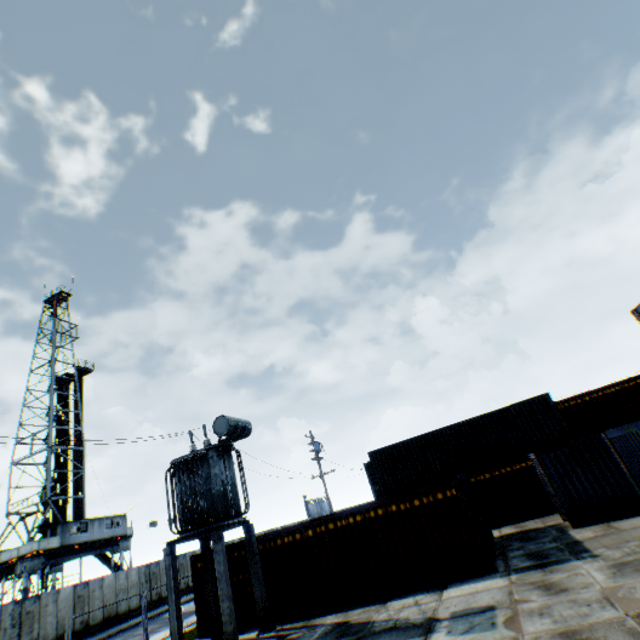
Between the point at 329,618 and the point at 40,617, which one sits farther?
the point at 40,617

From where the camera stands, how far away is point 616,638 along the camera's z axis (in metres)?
7.09

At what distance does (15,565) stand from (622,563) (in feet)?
128

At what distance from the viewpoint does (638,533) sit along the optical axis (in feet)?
43.5

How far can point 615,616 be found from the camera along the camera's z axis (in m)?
7.92

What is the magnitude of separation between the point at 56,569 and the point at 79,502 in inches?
307

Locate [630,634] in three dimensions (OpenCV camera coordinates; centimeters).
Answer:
(516, 529, 709)

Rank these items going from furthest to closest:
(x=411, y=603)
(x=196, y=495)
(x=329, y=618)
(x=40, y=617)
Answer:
(x=40, y=617), (x=196, y=495), (x=329, y=618), (x=411, y=603)

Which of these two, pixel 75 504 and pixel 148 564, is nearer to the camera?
pixel 148 564

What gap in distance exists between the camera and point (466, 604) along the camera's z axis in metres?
11.0

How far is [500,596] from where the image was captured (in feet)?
35.6

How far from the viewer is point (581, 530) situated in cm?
1611

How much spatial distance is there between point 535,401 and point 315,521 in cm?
1698

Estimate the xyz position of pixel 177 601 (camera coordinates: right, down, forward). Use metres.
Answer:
(-5.06, 9.87, 13.50)

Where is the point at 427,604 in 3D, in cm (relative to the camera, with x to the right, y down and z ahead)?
(309, 844, 1202)

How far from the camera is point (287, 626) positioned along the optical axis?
14056mm

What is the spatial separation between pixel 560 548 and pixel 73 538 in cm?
3559

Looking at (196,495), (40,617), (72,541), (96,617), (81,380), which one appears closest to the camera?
(196,495)

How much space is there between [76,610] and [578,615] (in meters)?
32.4

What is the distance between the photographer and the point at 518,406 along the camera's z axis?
25.9 m

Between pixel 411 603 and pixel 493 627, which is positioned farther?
pixel 411 603

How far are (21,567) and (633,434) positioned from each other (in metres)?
40.0

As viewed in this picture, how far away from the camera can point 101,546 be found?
3722cm
